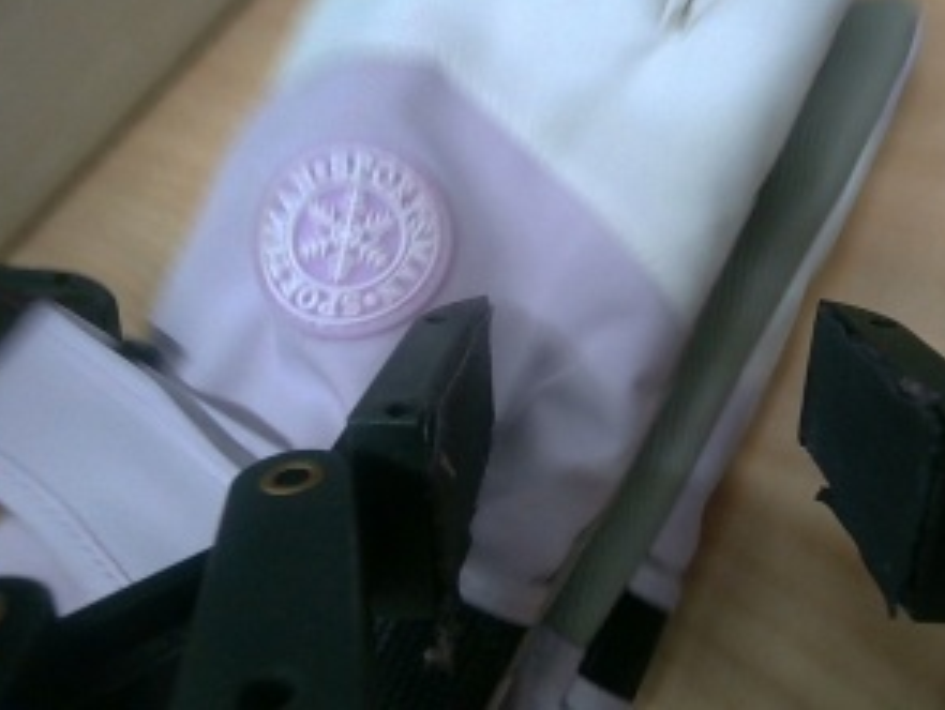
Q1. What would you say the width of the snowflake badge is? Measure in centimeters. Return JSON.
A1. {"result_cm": 3.2}

